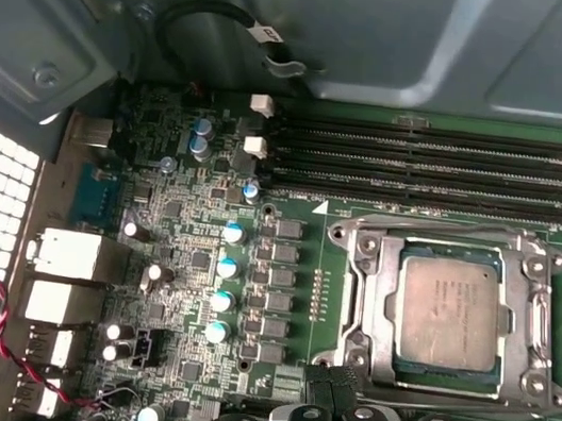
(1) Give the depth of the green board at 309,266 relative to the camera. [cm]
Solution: 18.2 cm
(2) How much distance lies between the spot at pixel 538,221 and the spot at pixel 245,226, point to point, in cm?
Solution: 12.8 cm
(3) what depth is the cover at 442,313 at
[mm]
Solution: 165 mm
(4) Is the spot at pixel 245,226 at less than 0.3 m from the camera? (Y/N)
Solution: Y
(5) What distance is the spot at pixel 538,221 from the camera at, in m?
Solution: 0.178 m
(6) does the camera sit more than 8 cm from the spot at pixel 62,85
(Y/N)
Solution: Y
